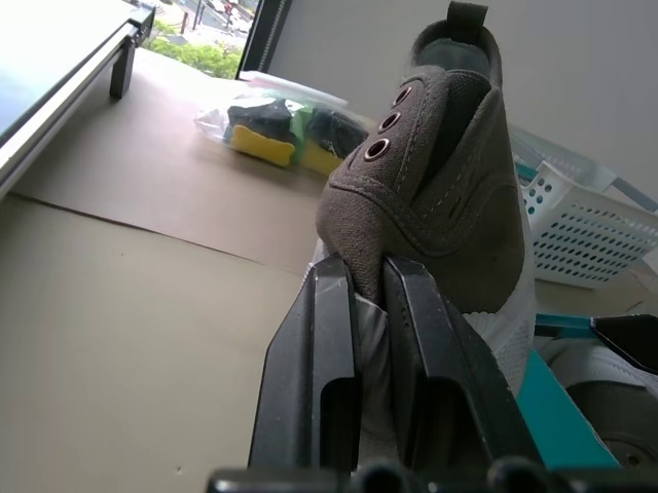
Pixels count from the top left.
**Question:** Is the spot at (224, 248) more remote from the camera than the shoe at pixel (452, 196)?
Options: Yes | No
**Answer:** Yes

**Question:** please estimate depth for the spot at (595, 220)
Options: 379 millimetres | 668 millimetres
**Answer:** 379 millimetres

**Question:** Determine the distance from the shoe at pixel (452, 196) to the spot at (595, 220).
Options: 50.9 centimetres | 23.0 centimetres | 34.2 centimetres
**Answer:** 34.2 centimetres

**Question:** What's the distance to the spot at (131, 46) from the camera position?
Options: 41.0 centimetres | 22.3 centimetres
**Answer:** 41.0 centimetres

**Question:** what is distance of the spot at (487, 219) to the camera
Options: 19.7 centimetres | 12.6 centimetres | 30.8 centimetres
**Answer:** 12.6 centimetres

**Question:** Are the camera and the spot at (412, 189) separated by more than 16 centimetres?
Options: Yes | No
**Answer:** No

